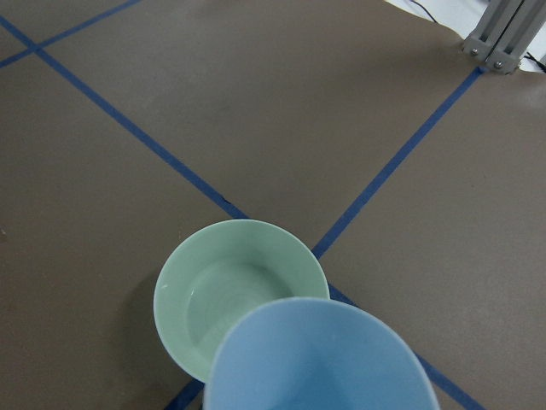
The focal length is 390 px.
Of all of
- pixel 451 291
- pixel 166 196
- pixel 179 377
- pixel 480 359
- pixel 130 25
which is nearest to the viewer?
pixel 179 377

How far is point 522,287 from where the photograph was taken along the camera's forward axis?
33.9cm

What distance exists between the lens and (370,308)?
320 millimetres

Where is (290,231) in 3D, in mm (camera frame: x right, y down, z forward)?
(15, 25, 352)

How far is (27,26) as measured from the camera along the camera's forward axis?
479 millimetres

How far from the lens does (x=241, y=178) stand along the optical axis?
37.8 cm

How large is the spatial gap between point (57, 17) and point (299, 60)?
0.31 meters

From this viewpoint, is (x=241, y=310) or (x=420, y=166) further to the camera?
(x=420, y=166)

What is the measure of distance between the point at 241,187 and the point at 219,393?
244 millimetres

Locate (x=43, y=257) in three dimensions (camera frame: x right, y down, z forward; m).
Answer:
(-0.189, 0.044, 0.323)

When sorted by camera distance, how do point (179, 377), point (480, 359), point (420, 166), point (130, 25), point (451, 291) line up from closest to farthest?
point (179, 377), point (480, 359), point (451, 291), point (420, 166), point (130, 25)

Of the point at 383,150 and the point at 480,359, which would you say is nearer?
the point at 480,359

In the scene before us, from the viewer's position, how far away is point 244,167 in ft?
1.26

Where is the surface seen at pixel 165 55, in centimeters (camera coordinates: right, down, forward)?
(-12.7, -17.6, 46.6)

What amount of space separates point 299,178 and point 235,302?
0.14 metres

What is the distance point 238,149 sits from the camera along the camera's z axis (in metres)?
0.40

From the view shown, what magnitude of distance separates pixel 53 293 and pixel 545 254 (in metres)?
0.42

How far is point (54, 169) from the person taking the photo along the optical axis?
0.37m

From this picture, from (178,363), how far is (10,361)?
0.14m

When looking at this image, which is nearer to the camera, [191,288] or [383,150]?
[191,288]

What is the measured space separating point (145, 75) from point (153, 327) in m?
0.28

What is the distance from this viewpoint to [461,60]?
1.620ft

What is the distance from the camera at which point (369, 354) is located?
6.54 inches
